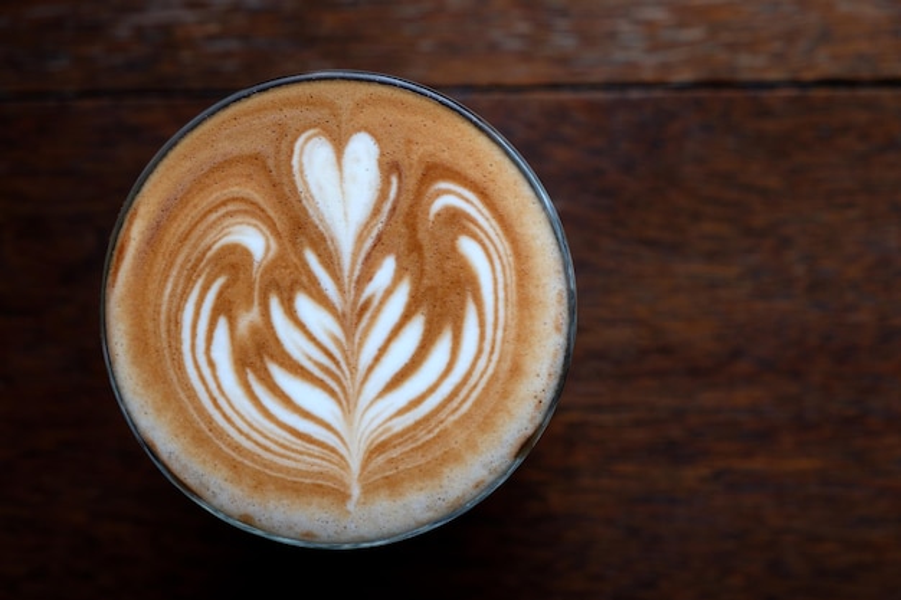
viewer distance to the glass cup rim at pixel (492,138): 22.3 centimeters
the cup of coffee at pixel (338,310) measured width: 8.5 centimeters
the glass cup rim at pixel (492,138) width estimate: 8.5 centimeters
